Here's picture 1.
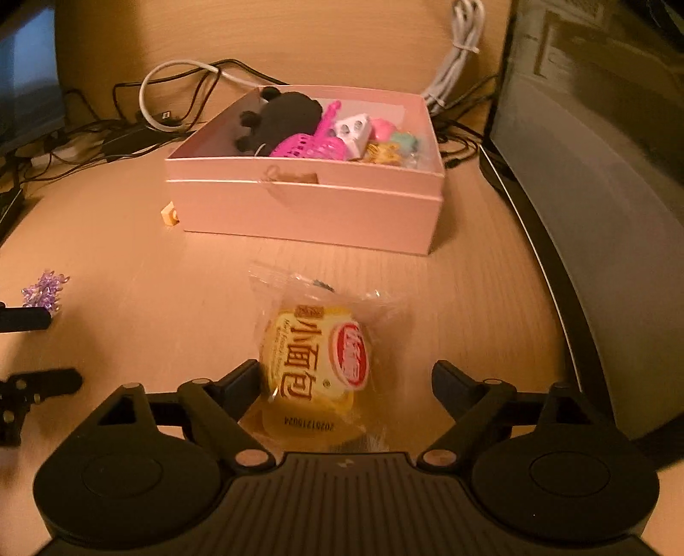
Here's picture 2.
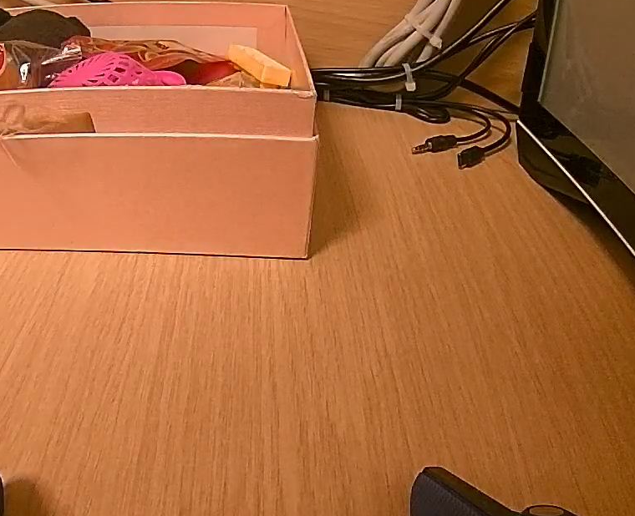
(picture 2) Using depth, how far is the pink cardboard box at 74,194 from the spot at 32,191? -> 0.7 in
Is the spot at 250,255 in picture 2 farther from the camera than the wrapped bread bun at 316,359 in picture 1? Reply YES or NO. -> YES
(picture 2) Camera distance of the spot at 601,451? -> 7.0 in
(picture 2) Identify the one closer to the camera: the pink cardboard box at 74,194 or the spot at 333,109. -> the pink cardboard box at 74,194
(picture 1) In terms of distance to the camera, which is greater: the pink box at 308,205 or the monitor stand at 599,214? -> the pink box
